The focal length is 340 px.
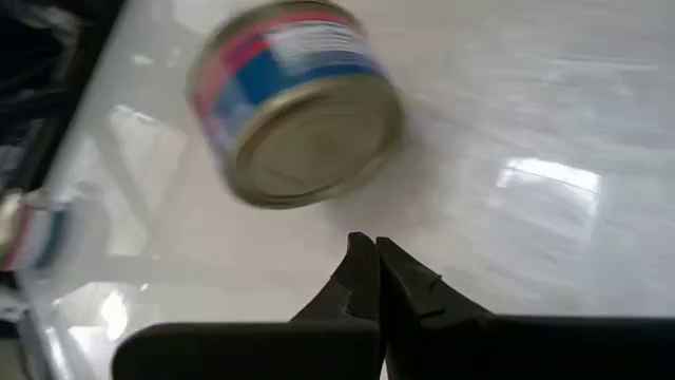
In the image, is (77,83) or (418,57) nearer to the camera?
(418,57)

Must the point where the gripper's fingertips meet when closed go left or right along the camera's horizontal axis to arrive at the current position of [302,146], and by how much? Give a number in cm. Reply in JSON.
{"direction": "left", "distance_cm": 2.6}

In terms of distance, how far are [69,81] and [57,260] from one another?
237mm

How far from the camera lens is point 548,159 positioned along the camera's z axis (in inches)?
5.23

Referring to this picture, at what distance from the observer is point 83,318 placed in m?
0.311

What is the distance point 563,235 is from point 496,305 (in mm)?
36

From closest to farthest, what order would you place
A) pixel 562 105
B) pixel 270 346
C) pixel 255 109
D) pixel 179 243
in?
1. pixel 270 346
2. pixel 255 109
3. pixel 562 105
4. pixel 179 243

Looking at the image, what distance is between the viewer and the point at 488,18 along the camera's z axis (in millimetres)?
162

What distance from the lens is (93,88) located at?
463mm

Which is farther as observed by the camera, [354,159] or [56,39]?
[56,39]

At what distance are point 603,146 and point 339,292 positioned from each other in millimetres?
118

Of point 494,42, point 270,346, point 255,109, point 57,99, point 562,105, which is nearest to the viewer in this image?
point 270,346

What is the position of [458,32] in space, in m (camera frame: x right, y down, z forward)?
(0.058, -0.080, 0.170)

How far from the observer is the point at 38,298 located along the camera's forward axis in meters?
0.381

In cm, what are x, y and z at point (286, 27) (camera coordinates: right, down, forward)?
(-2.0, -5.9, 12.2)

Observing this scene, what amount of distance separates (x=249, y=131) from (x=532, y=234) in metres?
0.112

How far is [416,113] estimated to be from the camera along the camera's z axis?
0.171 meters

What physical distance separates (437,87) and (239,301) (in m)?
0.165

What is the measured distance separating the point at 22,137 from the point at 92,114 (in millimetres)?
119

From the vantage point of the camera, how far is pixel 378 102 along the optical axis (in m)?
0.135

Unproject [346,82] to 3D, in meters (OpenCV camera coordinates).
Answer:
(0.001, -0.038, 0.119)

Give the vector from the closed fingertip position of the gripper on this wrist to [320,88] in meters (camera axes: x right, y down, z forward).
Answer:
(-0.018, -0.053, 0.006)

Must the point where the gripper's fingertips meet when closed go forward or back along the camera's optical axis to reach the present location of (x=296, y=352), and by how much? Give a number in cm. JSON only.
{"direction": "back", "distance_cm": 7.4}

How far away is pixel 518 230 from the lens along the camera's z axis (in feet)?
0.435

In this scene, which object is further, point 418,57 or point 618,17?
point 418,57

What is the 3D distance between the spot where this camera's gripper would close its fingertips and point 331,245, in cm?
7.2

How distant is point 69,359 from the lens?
0.307 m
